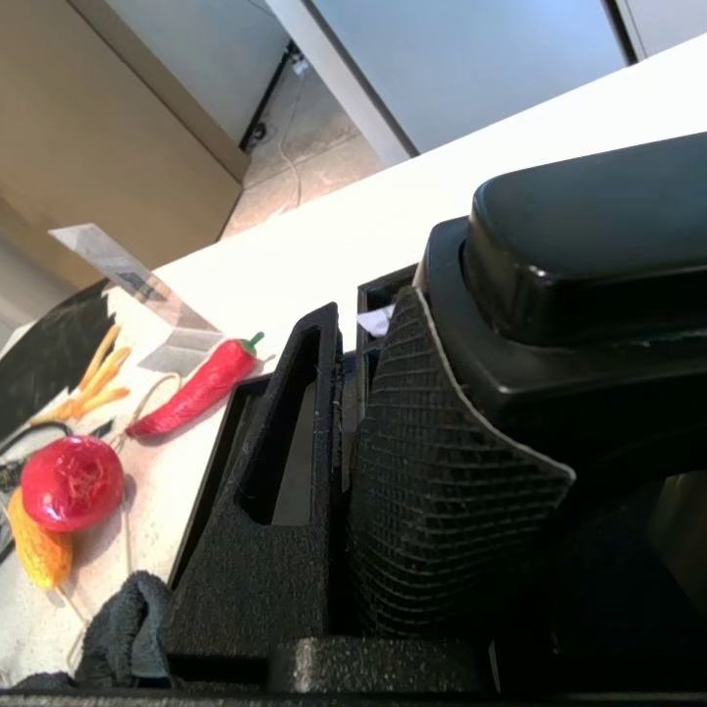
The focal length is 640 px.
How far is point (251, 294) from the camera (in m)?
0.620
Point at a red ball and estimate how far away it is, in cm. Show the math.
Pixel: (72, 472)
Edge pixels: (22, 484), (123, 484)
Apparent size = 123 - 22 = 101 px
Real size ≈ 7.8 cm
Depth = focal length · real size / apparent size = 640 · 7.8 / 101 = 49.4 cm
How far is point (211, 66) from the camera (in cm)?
328.7
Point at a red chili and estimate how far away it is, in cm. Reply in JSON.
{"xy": [233, 359], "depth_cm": 52.5}
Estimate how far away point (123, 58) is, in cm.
267.6
